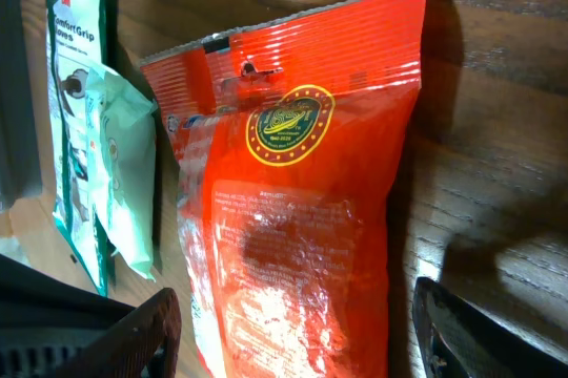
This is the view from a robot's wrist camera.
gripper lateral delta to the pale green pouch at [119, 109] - left 4 inches
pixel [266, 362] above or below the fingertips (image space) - below
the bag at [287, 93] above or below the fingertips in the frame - above
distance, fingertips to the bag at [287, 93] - 3 inches
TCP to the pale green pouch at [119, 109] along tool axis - 5 inches
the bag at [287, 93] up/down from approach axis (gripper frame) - up 2 inches
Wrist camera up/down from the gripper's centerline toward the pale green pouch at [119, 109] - up
